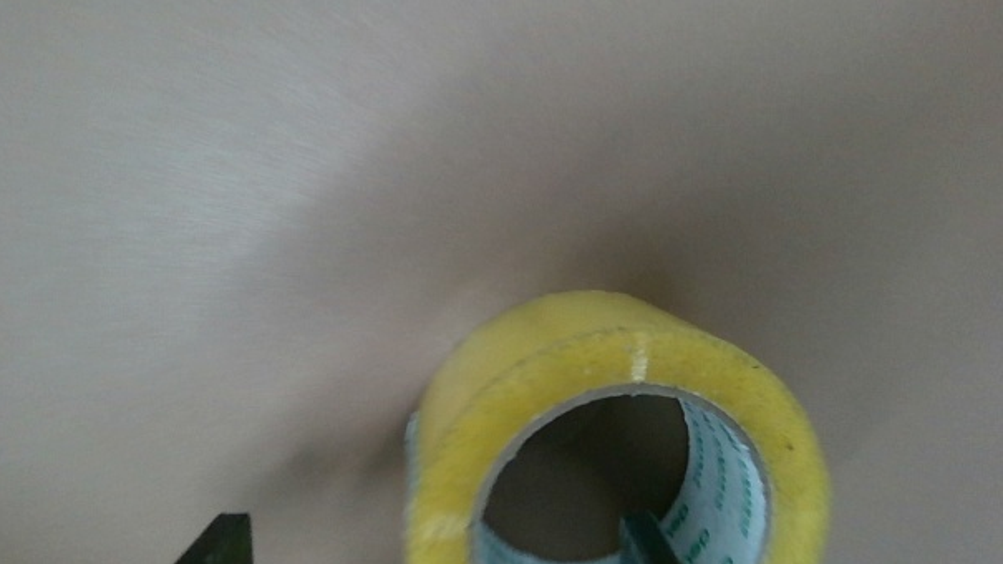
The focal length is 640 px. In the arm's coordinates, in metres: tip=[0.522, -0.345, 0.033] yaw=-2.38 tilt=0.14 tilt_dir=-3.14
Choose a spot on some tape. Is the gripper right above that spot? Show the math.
Tape: pixel (605, 354)
Where the gripper would land: (437, 528)
Error right in the image ≈ 0.037 m
Error up in the image ≈ 0.050 m
Image right, in the arm's axes = (cos(yaw), sin(yaw)) = (cos(-2.38), sin(-2.38)) = (-0.724, -0.690)
Image up, in the arm's axes = (-sin(yaw), cos(yaw)) = (0.690, -0.724)
Move = error right × image right + error up × image up = 0.037 × (-0.724, -0.690) + 0.050 × (0.690, -0.724) = (0.008, -0.062) m
New position = tip + move = (0.522, -0.345) + (0.008, -0.062) = (0.530, -0.407) m
Length of the move = √(0.008² + (-0.062)²) = 0.063 m
Lined up (within 0.02 m)? 0.063 ≥ 0.02, so no
